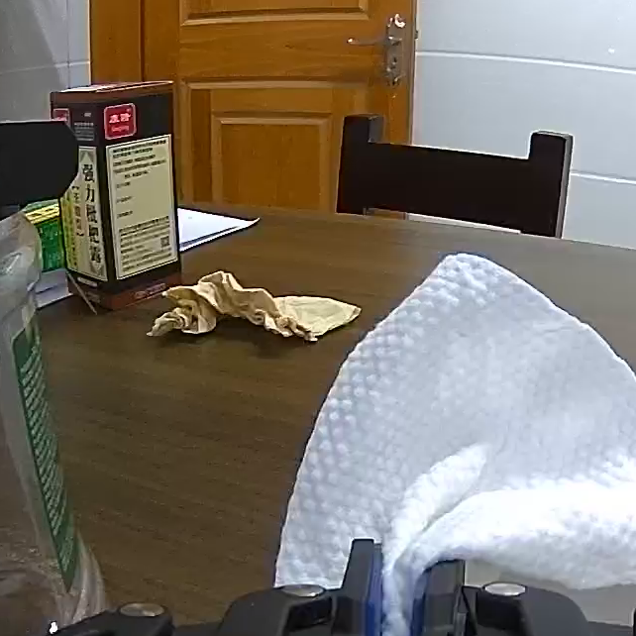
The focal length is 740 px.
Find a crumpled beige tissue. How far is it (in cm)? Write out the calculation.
Location: (253, 311)
Edges: (168, 303), (359, 309)
Size in the image = √((359 − 168)² + (309 − 303)²) = 191 px
Physical size ≈ 12.1 cm
Depth = focal length × physical size ÷ size in the image = 740 × 12.1 ÷ 191 = 46.9 cm
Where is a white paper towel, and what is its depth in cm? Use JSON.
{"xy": [510, 435], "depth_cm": 15.4}
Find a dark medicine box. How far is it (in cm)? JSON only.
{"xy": [119, 197], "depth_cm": 45.3}
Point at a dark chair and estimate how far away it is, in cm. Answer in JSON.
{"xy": [456, 177], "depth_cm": 116.9}
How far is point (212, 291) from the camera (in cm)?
44.8
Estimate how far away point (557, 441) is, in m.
0.154
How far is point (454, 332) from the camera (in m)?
0.154
